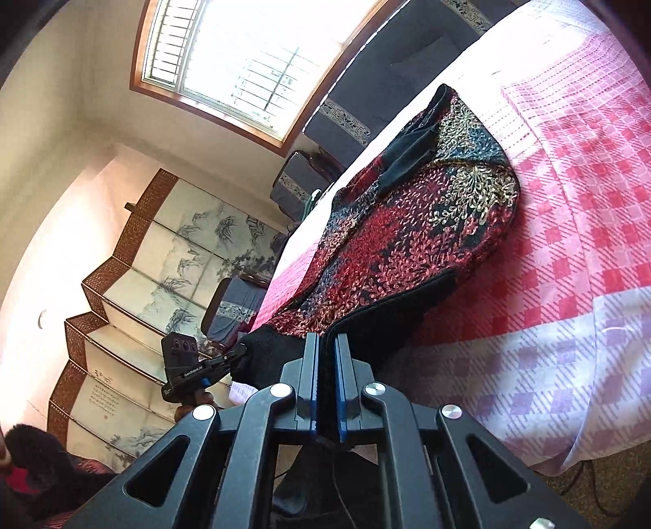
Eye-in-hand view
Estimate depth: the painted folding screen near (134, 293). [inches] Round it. It's roughly 68 inches from the lens.
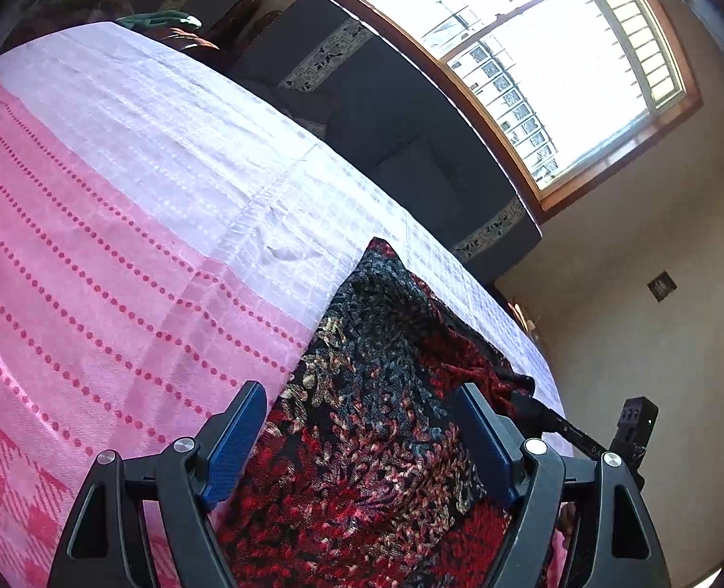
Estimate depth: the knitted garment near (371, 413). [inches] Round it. It's roughly 7 inches from the lens.
